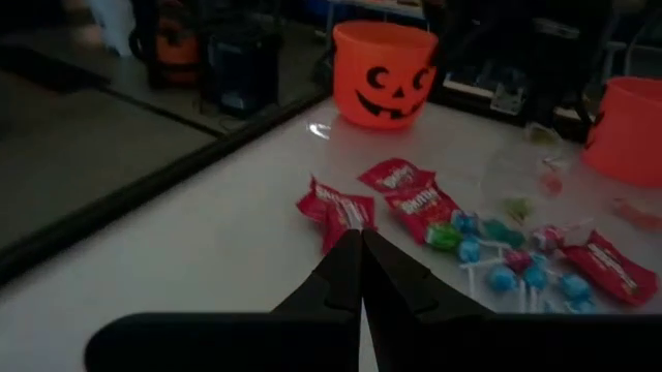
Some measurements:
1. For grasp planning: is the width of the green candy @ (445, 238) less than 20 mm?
Nope
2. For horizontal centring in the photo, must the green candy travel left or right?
Left
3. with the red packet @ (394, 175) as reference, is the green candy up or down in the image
Down
